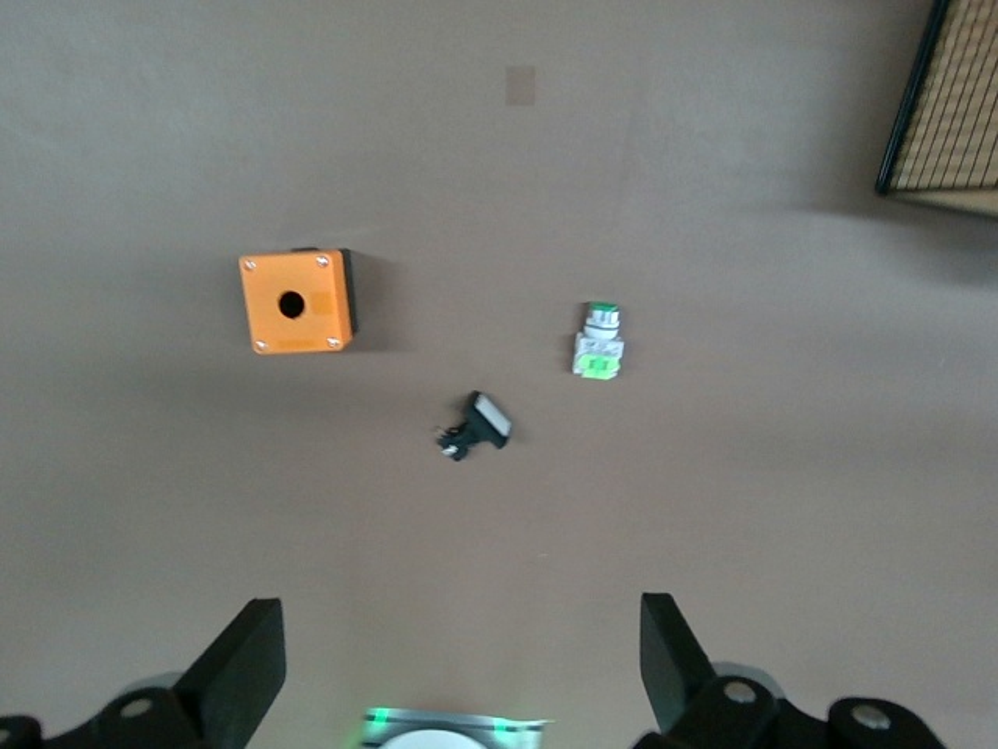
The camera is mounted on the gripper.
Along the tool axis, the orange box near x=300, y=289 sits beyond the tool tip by 31.9 centimeters.
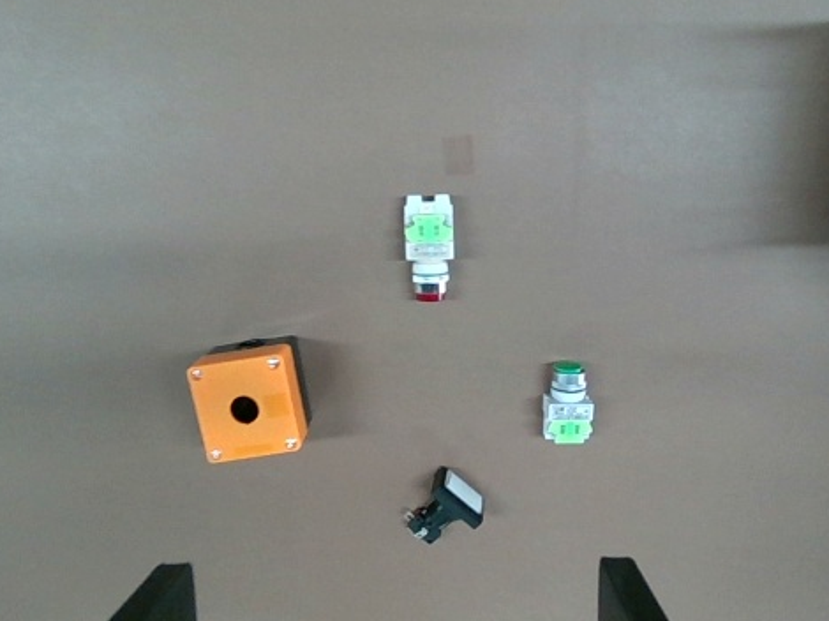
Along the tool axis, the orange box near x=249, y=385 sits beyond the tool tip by 34.5 centimeters.
